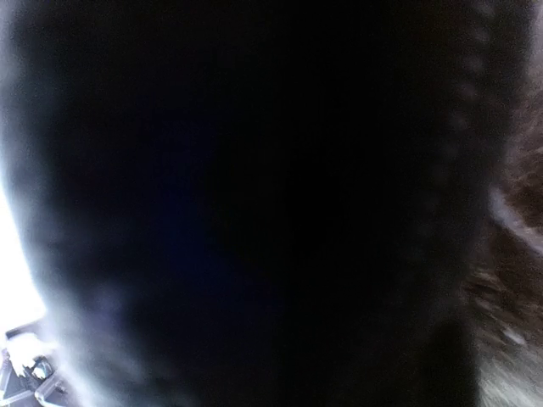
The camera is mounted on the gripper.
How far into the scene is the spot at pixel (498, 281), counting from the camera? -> about 6.1 centimeters
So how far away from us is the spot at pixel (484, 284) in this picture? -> about 6.5 centimeters
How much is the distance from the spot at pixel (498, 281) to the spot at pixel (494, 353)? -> about 2.5 centimeters
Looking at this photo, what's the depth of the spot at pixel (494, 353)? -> about 6.2 centimeters
